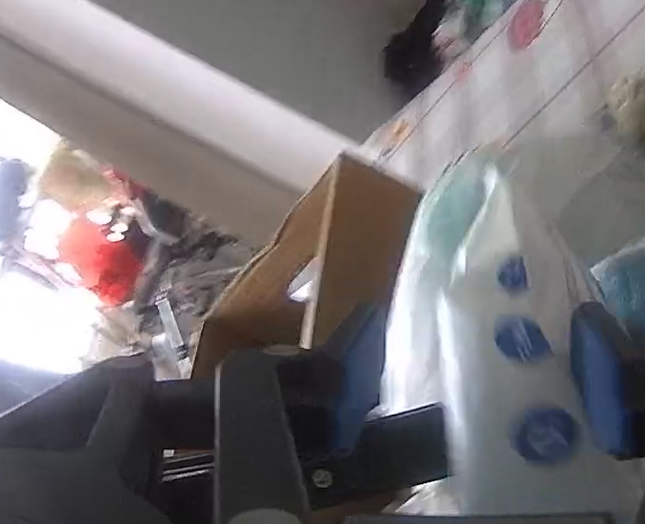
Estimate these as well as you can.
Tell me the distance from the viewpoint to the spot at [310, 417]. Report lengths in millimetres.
97

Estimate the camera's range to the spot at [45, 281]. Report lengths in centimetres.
276.7

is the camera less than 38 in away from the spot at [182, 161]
no

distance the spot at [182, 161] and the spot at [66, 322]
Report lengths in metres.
1.258

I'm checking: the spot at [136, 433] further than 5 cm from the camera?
yes

